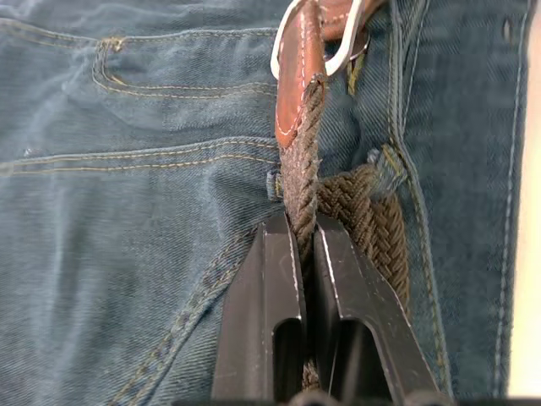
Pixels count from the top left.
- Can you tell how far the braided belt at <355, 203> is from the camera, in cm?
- 9.3cm
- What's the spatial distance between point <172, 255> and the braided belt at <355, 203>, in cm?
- 7.4cm
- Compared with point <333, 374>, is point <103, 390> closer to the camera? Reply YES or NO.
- NO
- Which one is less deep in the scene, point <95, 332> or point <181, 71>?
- point <95, 332>
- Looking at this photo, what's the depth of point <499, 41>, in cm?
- 12.9cm
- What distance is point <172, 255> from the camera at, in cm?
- 12.8cm
